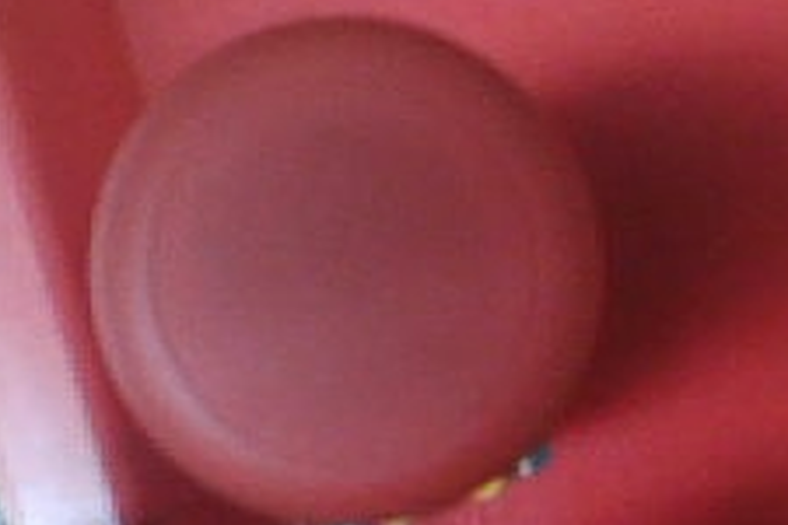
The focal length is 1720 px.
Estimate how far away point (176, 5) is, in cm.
20.4
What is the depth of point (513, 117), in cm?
13.4
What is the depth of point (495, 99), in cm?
13.4
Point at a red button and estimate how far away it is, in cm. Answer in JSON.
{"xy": [348, 243], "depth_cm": 13.2}
